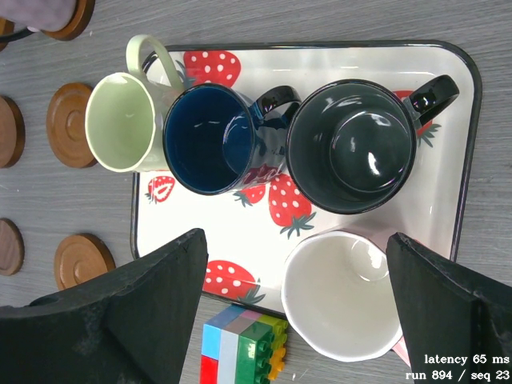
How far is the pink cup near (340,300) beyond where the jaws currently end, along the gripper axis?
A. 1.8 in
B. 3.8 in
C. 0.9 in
C. 0.9 in
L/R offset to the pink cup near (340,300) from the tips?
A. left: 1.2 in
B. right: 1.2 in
B. right: 1.2 in
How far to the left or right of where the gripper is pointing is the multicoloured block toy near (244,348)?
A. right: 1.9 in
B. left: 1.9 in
B. left: 1.9 in
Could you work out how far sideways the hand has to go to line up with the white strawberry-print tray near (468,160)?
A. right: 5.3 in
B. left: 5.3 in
A. right: 5.3 in
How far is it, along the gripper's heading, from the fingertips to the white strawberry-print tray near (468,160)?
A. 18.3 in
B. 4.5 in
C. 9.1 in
B. 4.5 in
